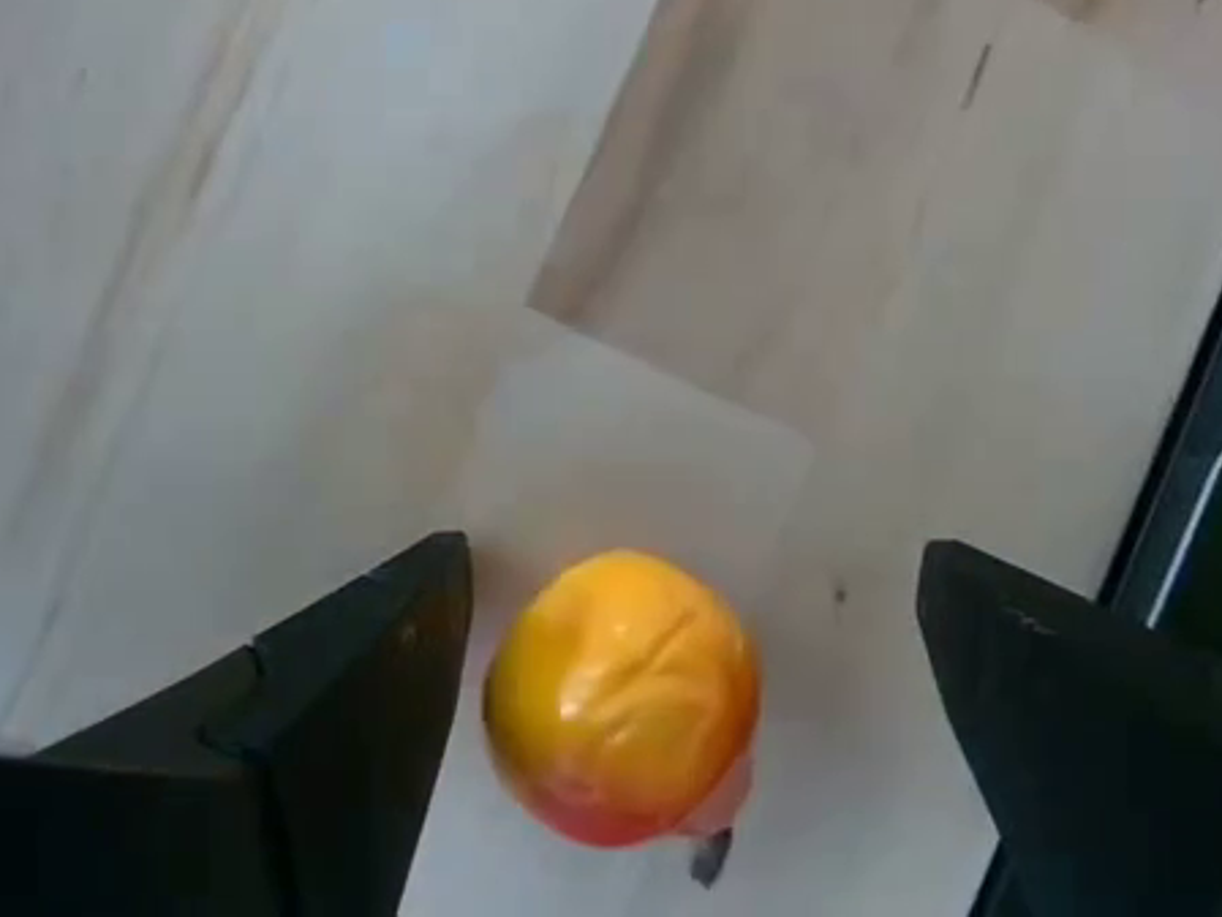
Q: the orange fruit how wide
(Unit: m) Number only.
A: 0.030
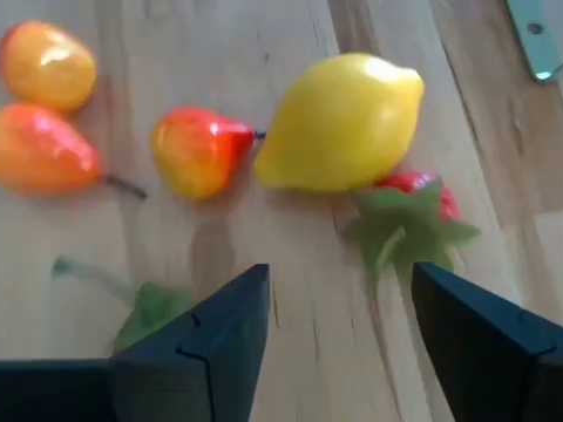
Q: the small red-and-yellow fruit how wide
(Unit: m) Number only.
A: 0.030
